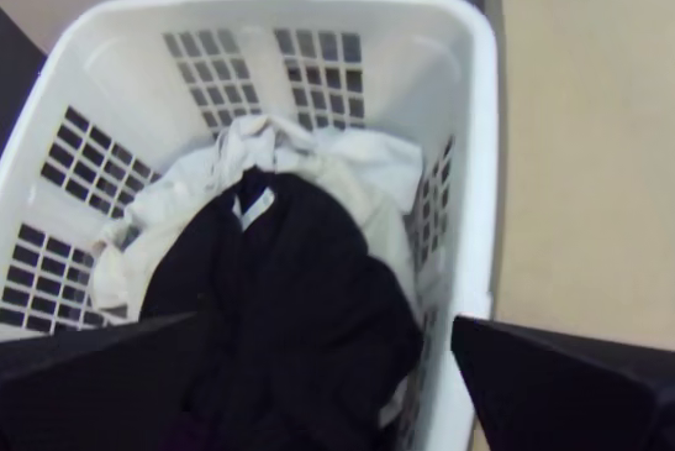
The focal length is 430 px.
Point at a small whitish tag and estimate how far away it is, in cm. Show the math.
Pixel: (263, 204)
Opposite edges: (242, 225), (273, 192)
Size in the image = √((273 - 242)² + (225 - 192)²) = 45 px
Physical size ≈ 3.9 cm
Distance = focal length · physical size / size in the image = 430 · 3.9 / 45 = 37.3 cm
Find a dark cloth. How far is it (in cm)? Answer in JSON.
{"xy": [316, 336], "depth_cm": 28.4}
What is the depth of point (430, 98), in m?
0.359
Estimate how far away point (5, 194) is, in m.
0.305
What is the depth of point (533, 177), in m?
0.236
